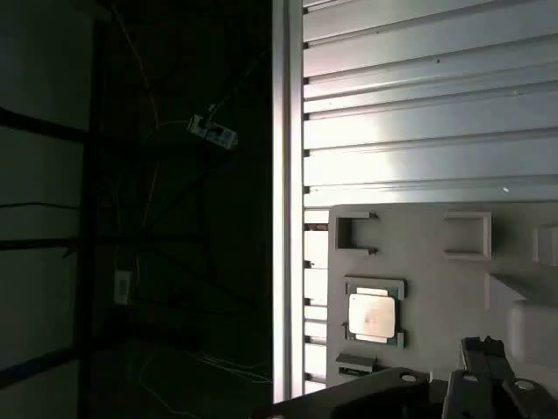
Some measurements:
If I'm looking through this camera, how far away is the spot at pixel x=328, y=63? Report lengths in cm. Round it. Approximately 33cm.
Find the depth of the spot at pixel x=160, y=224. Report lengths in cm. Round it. 138cm.
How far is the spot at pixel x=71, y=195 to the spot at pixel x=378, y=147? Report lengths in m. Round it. It comes to 1.60m.
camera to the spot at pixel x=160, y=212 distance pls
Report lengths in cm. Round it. About 138cm.
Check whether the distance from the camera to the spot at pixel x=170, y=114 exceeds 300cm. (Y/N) N.
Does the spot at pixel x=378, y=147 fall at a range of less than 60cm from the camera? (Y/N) Y.
